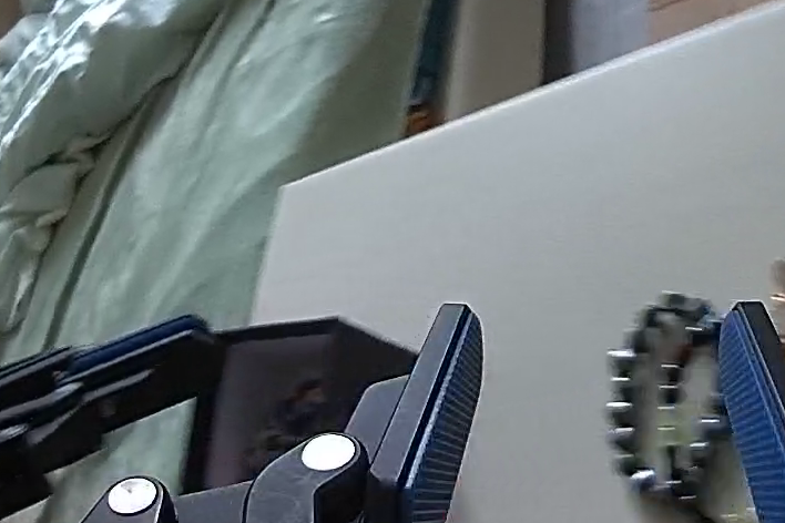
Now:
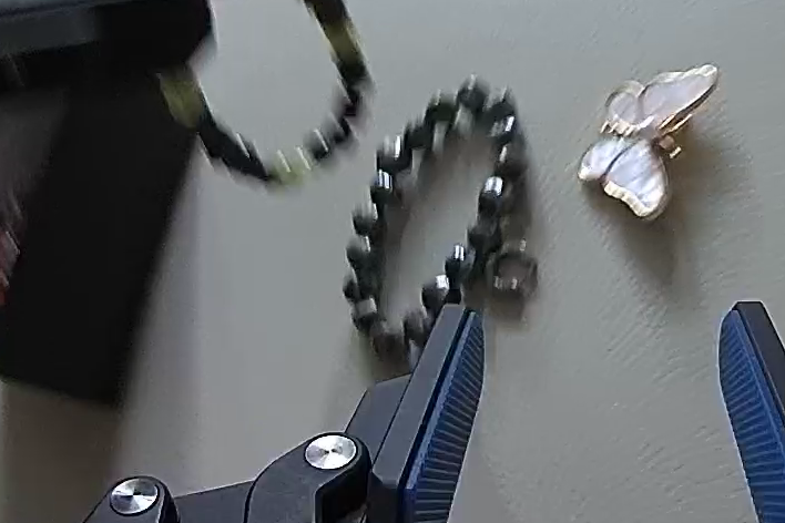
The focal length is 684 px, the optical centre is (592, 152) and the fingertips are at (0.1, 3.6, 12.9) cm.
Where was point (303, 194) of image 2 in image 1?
[550, 404]
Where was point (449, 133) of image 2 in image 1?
[662, 333]
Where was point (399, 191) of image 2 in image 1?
[638, 386]
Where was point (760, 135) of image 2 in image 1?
out of view
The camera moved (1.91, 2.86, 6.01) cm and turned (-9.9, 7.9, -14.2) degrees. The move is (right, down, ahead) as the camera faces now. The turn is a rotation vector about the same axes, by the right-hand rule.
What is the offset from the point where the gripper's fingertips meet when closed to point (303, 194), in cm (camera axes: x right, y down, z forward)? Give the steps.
Same point in image 1: (550, 404)
Lens distortion: too large to triangulate
Depth ≈ 19.9 cm
Right of the camera ≈ -9.0 cm
Down from the camera ≈ 1.3 cm
Offset = (right, down, depth) - fingertips = (-9.0, 1.3, 19.9) - (0.1, 3.6, 12.9) = (-9.1, -2.3, 7.0) cm
Between the fingers? no
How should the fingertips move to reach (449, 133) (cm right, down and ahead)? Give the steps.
Same point in image 1: (662, 333)
Lens distortion: small
Corrected for the turn = (662, 333) rotated by (9.9, -7.9, 14.2) degrees = (537, 211)
Parallax in x = 537 - 449 = 88 px
Pixels from centre = 537 - 592 = -55 px
Depth = (focal length × move right - pixels from centre × move ahead) / parallax = (684 × 1.91 - (-55) × 6.01) / 88 = (1306.44 - (-330.55)) / 88 = 1636.99 / 88 = 18.6 cm
Right of the camera = (x - centre x) × depth / focal length = (449 - 592) × 18.6 / 684 = -3.9 cm
Down from the camera = (y - centre y) × depth / focal length = (133 - 152) × 18.6 / 684 = -0.5 cm
Offset = (right, down, depth) - fingertips = (-3.9, -0.5, 18.6) - (0.1, 3.6, 12.9) = (-4.0, -4.1, 5.7) cm
Between the fingers? no
